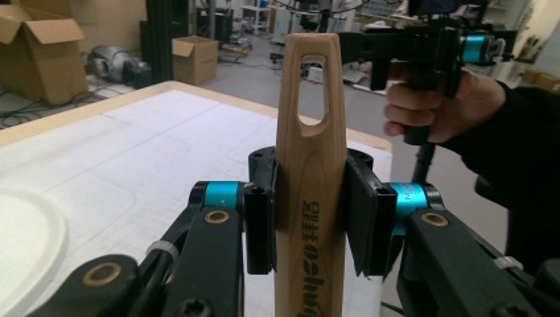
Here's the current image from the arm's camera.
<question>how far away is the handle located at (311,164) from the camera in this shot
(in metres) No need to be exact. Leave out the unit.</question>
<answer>0.08</answer>
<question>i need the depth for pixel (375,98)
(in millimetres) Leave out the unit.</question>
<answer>3160</answer>
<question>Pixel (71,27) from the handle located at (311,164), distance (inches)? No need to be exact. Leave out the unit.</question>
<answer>88</answer>
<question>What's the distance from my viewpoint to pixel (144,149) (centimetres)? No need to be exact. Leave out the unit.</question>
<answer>42</answer>
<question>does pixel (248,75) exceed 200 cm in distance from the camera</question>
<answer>Yes.</answer>
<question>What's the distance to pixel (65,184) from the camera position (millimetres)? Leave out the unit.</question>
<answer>333</answer>
